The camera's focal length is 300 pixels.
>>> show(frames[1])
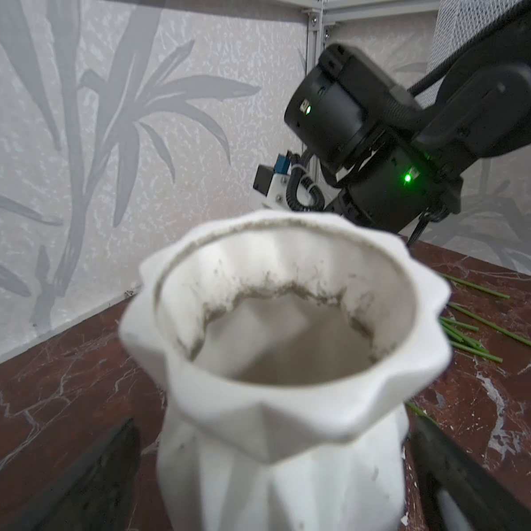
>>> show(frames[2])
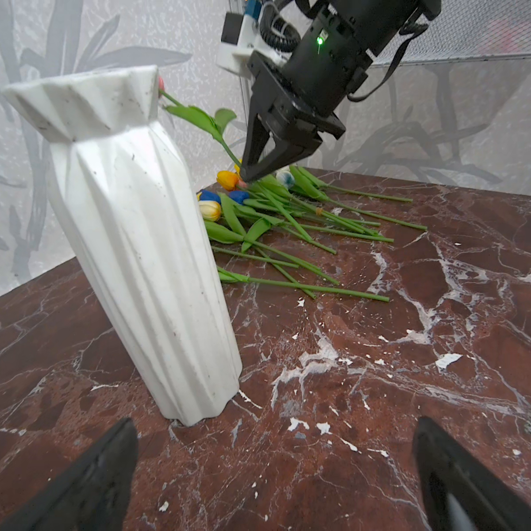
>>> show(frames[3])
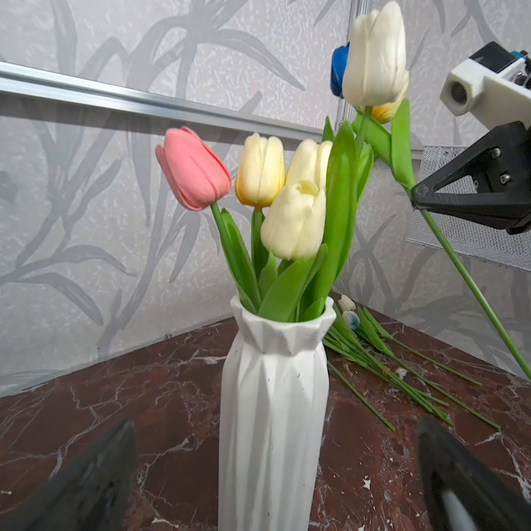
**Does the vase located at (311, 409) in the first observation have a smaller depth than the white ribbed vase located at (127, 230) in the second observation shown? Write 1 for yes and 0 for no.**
1

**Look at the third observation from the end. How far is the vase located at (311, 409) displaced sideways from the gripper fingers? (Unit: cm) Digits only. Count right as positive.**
+0.6

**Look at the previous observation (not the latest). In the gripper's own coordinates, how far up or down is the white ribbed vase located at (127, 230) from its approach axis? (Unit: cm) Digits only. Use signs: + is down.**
-3.2

